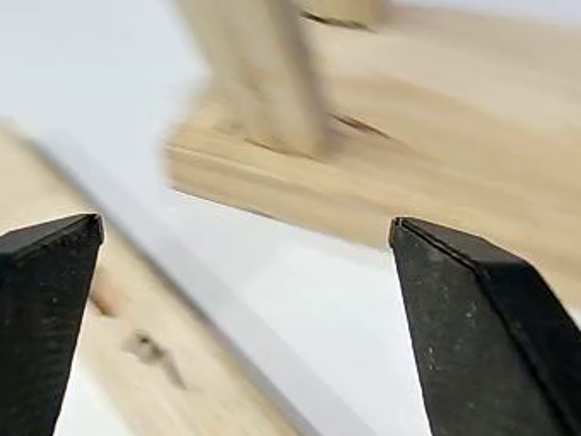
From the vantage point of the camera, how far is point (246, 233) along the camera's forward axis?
21.3cm

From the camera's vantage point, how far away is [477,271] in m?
0.07

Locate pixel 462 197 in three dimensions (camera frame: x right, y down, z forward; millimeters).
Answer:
(61, -8, 190)

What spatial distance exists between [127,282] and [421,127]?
0.421ft

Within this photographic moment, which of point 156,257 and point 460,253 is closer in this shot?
point 460,253

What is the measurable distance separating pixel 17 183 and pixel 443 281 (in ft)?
0.60

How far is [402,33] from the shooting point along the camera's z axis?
0.25 m

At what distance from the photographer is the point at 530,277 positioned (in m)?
0.07

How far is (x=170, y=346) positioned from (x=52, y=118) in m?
0.16

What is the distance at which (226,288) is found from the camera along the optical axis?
7.79 inches

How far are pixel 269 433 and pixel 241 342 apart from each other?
4.2 cm

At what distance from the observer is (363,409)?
0.17 m

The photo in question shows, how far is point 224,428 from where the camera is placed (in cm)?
14.7

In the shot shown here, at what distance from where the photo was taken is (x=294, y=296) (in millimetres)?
195

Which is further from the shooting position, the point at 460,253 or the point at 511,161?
the point at 511,161

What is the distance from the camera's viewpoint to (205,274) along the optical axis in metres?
0.20

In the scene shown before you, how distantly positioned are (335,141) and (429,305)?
0.13 m

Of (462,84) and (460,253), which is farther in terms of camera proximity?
(462,84)

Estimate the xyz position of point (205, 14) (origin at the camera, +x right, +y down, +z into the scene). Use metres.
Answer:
(-0.025, -0.061, 0.150)

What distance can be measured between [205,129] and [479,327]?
16.6cm

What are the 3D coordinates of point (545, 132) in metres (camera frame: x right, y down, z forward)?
(0.098, -0.033, 0.206)
